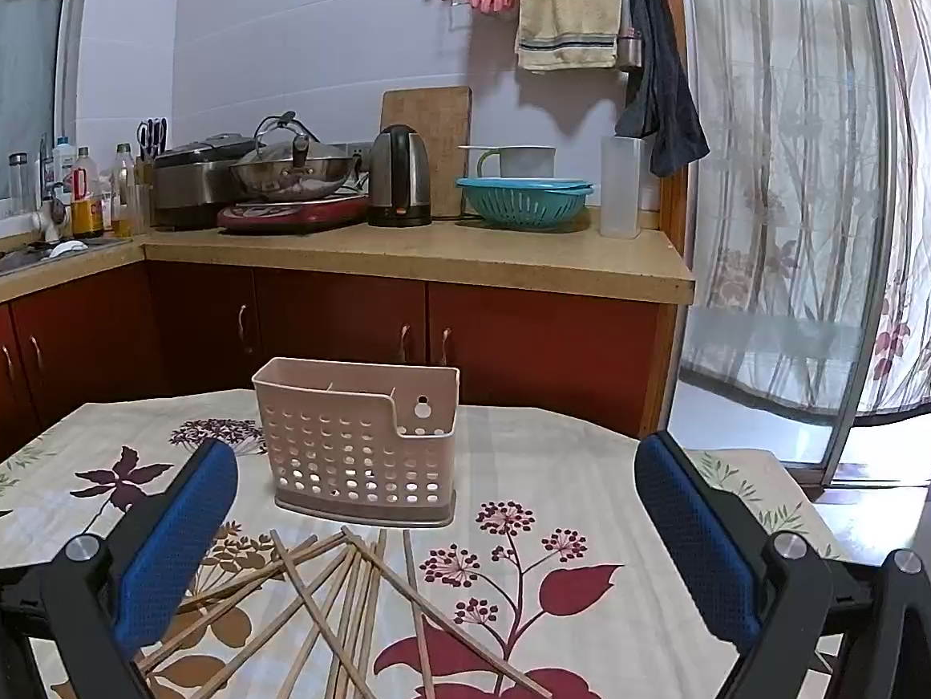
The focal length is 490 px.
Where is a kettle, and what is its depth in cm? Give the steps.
Pixel: (399, 160)
Edges: (370, 175), (429, 175)
Size in the image = 429 − 370 = 59 px
Actual size ≈ 13.3 cm
Distance from the camera = focal length × actual size / size in the image = 490 × 13.3 / 59 = 110.5 cm
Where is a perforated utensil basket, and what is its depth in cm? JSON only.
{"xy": [359, 439], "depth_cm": 41.5}
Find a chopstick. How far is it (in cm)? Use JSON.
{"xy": [418, 617], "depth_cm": 32.6}
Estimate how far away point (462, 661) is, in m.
0.29
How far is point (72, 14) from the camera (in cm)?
112.8
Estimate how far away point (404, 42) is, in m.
1.23
